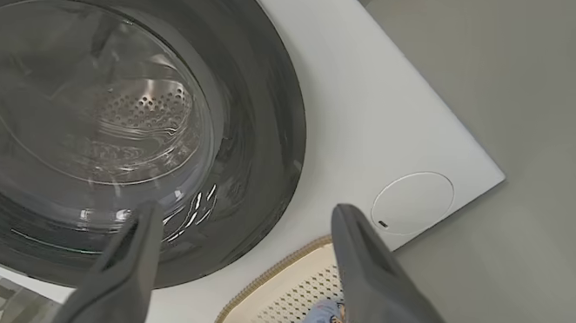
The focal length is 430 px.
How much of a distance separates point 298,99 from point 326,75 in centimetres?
5.6

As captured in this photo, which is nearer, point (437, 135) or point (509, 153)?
point (437, 135)

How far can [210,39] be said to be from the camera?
0.377 metres

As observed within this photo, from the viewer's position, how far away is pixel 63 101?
1.571 ft

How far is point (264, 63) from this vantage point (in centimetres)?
39.3

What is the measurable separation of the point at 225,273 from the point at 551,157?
445mm

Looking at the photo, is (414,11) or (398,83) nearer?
(398,83)

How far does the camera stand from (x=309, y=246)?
596 mm

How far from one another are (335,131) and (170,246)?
0.246m

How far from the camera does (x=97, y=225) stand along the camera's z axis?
54.1 centimetres

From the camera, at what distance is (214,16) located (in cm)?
36.1

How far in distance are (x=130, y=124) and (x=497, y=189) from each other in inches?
18.73

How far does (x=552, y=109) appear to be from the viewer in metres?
0.618

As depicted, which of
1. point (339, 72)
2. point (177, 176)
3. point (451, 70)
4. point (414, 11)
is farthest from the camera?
point (414, 11)

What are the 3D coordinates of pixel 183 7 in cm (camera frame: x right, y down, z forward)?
(-8.7, -13.1, 35.5)

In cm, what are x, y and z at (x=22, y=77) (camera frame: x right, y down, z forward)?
(-28.8, -9.2, 44.1)

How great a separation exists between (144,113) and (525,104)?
0.524 metres

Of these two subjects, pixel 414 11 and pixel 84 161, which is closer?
pixel 84 161

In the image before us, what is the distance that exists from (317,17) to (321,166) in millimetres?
179

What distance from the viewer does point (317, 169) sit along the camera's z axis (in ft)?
1.741

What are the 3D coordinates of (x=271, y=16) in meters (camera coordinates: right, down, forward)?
(-0.015, -0.139, 0.414)

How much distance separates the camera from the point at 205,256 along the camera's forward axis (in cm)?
54.5

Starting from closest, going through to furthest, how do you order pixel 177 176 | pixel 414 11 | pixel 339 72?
pixel 339 72 < pixel 177 176 < pixel 414 11
